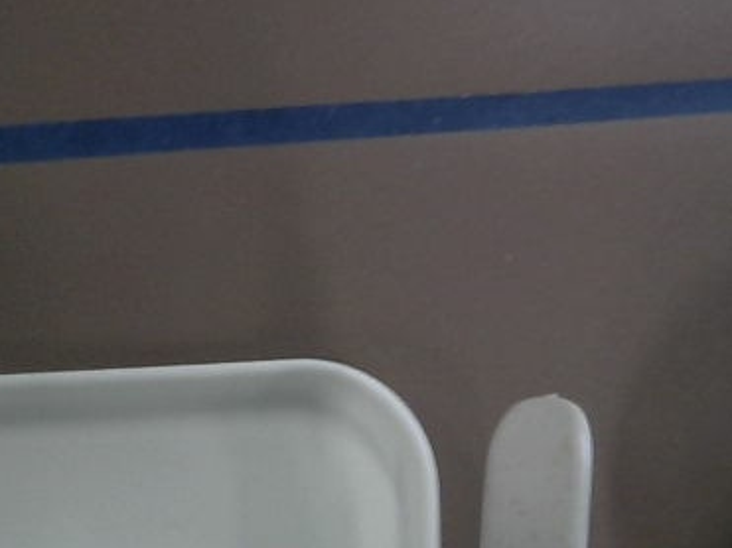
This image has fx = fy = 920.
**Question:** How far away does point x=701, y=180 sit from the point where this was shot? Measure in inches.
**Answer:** 9.6

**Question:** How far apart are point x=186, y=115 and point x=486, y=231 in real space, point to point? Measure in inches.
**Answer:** 3.3

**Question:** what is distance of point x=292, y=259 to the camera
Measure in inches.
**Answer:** 9.4

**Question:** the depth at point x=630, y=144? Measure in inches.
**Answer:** 9.6

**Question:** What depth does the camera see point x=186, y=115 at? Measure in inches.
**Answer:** 9.5

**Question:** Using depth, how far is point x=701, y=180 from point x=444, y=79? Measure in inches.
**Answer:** 3.0

